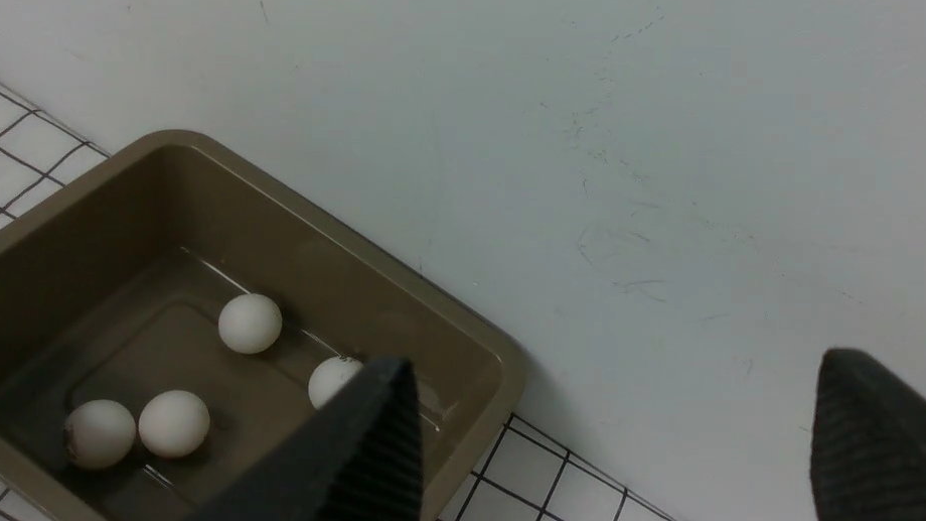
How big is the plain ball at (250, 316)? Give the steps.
Real span ≈ 3.8 cm
Endpoints: (250, 294), (250, 353)
Apparent span = 353 − 294 = 59 px
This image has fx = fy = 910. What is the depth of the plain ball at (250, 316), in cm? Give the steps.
Distance = focal length × real span ÷ apparent span = 910 × 3.8 ÷ 59 = 58.6 cm
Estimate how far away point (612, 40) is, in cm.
41.4
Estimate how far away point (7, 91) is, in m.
0.693
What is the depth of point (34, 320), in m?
0.565
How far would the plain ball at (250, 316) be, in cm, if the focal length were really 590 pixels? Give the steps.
Distance = focal length × real span ÷ apparent span = 590 × 3.8 ÷ 59 = 38.0 cm
